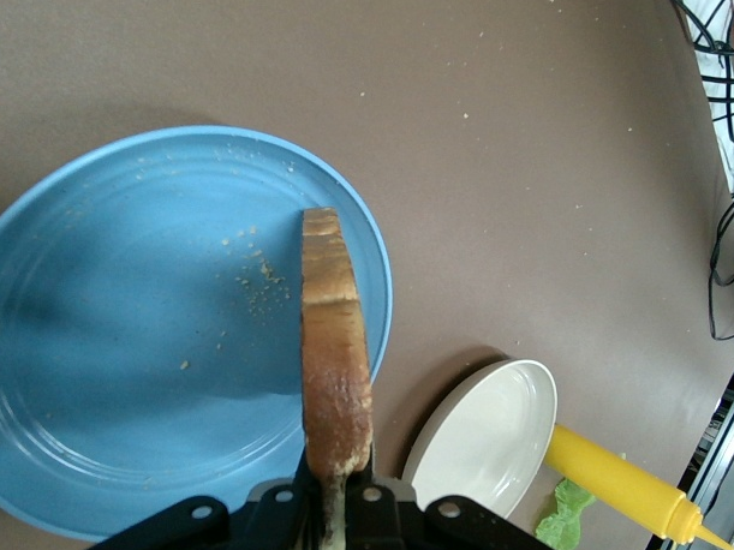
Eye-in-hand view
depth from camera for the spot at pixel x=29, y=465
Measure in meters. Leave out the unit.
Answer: 0.188
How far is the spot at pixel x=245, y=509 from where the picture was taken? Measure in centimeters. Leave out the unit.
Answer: 11.9
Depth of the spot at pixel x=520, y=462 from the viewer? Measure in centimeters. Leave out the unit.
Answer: 47.8
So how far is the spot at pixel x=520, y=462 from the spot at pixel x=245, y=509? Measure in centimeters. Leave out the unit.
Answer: 42.9
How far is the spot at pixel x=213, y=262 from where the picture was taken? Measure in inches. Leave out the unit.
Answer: 8.7
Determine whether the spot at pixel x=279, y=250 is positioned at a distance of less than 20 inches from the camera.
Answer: Yes
